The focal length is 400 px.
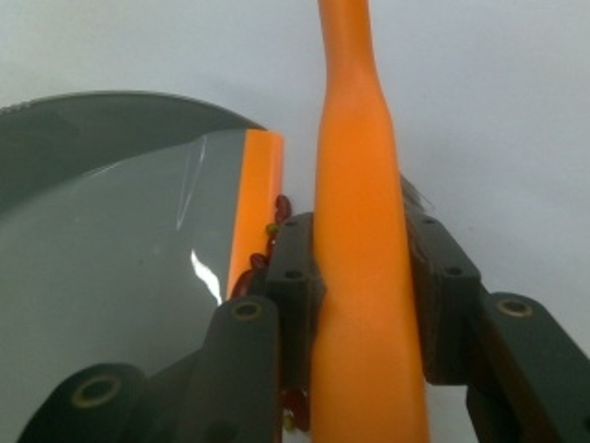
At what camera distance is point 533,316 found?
6.4cm

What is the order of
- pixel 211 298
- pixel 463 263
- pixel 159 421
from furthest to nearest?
pixel 211 298 → pixel 463 263 → pixel 159 421

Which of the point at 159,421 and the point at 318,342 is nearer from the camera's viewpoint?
the point at 159,421

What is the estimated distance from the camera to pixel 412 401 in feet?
0.230

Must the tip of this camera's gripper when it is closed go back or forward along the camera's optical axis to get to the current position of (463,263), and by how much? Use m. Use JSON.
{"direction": "back", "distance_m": 0.034}

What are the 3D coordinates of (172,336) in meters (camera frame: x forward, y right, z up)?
(0.141, -0.042, -0.040)

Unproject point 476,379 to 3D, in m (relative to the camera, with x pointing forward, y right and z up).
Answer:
(0.069, 0.033, -0.028)

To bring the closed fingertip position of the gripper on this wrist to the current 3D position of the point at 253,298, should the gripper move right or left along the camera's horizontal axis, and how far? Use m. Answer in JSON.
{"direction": "left", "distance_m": 0.024}

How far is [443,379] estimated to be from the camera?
0.078m

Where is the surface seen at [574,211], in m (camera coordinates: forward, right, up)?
(0.159, 0.117, 0.004)

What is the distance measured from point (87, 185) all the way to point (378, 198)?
0.469ft

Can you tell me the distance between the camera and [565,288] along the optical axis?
0.474 ft

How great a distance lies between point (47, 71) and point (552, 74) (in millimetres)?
269

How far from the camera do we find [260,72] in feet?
0.699

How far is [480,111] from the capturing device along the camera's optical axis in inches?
7.43

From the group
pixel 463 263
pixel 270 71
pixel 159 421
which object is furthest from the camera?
pixel 270 71

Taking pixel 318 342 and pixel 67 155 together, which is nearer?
pixel 318 342

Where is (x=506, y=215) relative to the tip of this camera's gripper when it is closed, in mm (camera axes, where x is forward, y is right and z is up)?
(50, 72, 9)

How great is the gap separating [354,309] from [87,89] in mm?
202

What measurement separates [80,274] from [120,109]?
73 mm

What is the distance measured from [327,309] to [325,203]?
0.090ft

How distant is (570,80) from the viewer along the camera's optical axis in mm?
195

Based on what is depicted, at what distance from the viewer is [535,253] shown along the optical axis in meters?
0.152

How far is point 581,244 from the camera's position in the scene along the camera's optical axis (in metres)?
0.152

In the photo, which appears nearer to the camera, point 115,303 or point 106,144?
point 115,303

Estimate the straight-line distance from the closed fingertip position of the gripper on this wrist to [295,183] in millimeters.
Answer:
71
